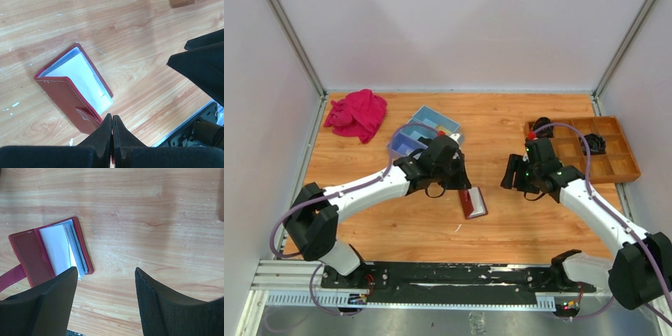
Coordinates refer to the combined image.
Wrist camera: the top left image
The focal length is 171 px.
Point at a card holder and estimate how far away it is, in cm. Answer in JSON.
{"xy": [62, 94], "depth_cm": 20.4}
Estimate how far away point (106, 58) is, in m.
0.27
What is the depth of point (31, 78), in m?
0.22
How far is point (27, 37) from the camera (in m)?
0.21
